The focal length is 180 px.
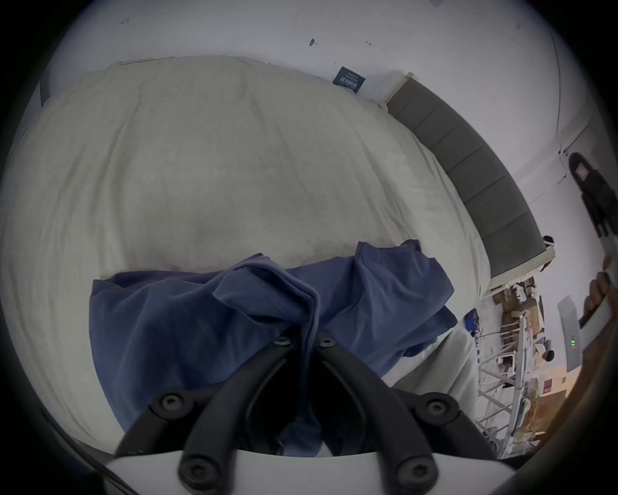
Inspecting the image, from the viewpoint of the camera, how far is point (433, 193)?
48.9 centimetres

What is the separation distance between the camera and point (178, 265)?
140mm

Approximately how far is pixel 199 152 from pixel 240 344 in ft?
0.757

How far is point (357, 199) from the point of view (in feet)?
0.962

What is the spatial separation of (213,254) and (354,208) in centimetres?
21.4

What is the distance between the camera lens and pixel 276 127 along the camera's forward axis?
27.8cm

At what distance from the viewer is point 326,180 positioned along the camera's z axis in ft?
0.908

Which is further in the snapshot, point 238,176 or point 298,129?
point 298,129

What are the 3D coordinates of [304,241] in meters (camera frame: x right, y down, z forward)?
(-0.006, -0.008, 0.214)

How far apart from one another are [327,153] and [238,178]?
0.184 metres

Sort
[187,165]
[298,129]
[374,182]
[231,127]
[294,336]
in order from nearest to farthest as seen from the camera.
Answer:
[294,336]
[187,165]
[231,127]
[298,129]
[374,182]

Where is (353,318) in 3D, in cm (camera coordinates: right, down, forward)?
(4.1, 6.5, 16.1)

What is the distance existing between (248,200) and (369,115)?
672mm

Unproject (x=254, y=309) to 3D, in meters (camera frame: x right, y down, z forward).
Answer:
(-0.034, 0.037, 0.105)

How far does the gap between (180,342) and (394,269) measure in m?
0.228

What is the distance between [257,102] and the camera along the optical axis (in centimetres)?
29.3

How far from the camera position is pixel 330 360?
71 mm

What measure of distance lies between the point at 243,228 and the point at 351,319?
14.2 centimetres

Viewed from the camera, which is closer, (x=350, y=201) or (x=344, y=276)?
(x=344, y=276)

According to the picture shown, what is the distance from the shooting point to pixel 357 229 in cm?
26.5

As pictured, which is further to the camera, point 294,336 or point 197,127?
point 197,127

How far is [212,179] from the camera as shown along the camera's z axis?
0.188 metres

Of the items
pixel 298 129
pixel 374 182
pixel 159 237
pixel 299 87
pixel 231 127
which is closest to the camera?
pixel 159 237
